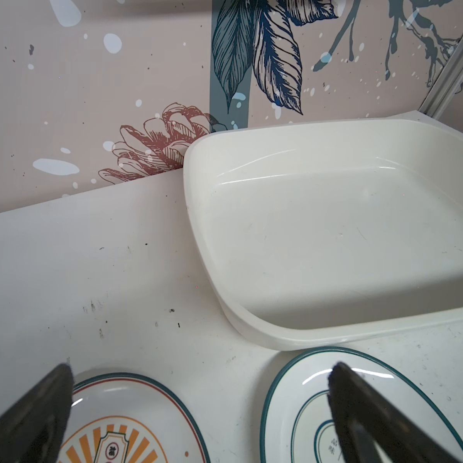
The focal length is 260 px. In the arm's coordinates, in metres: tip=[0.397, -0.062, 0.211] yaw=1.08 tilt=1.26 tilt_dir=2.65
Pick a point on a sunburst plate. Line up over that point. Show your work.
Sunburst plate: at (136, 417)
Where the gripper would land: (197, 453)
Offset right in the picture ≈ -0.057 m
Offset up in the picture ≈ 0.026 m
Picture right, in the arm's axes = (cos(yaw), sin(yaw)) = (cos(1.08), sin(1.08)) = (0.471, 0.882)
Picture up, in the arm's axes = (-sin(yaw), cos(yaw)) = (-0.882, 0.471)
Move = offset right × picture right + offset up × picture up = -0.057 × (0.471, 0.882) + 0.026 × (-0.882, 0.471) = (-0.050, -0.038) m
New position = tip + move = (0.397, -0.062) + (-0.050, -0.038) = (0.347, -0.100) m
Distance to move = √((-0.050)² + (-0.038)²) = 0.063 m
Lined up before the move (within 0.02 m)? 0.063 ≥ 0.02, so no
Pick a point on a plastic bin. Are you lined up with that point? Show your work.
Plastic bin: at (352, 240)
Where the gripper would land: (197, 453)
Offset right in the picture ≈ 0.232 m
Offset up in the picture ≈ 0.227 m
Picture right, in the arm's axes = (cos(yaw), sin(yaw)) = (cos(1.08), sin(1.08)) = (0.471, 0.882)
Picture up, in the arm's axes = (-sin(yaw), cos(yaw)) = (-0.882, 0.471)
Move = offset right × picture right + offset up × picture up = 0.232 × (0.471, 0.882) + 0.227 × (-0.882, 0.471) = (-0.091, 0.312) m
New position = tip + move = (0.397, -0.062) + (-0.091, 0.312) = (0.306, 0.250) m
Distance to move = √((-0.091)² + 0.312²) = 0.325 m
Lined up (within 0.02 m)? 0.325 ≥ 0.02, so no
